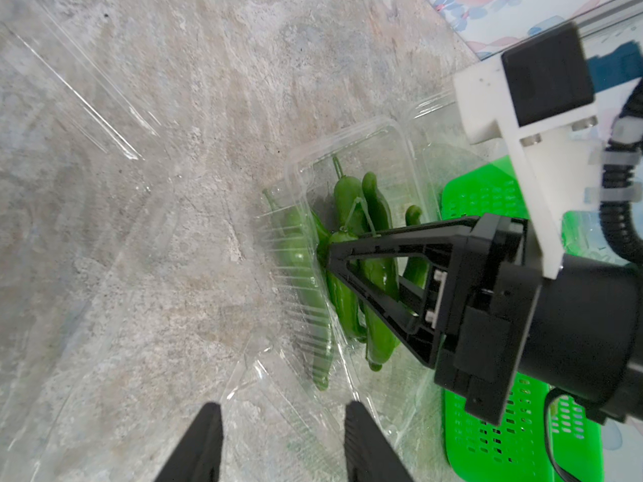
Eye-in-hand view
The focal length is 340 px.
Tell me how far the end effector's fingertips are from the pepper at pixel (x=377, y=268).
[a] 394 mm
[b] 129 mm
[c] 226 mm
[d] 74 mm
[b]
From where the fingers are now, what move reaches the green basket at pixel (x=498, y=457)? Give all three directions.
[a] right 188 mm / up 218 mm / forward 115 mm
[b] left 188 mm / up 218 mm / forward 115 mm
[c] right 188 mm / down 218 mm / forward 115 mm
[d] left 188 mm / down 218 mm / forward 115 mm
[c]
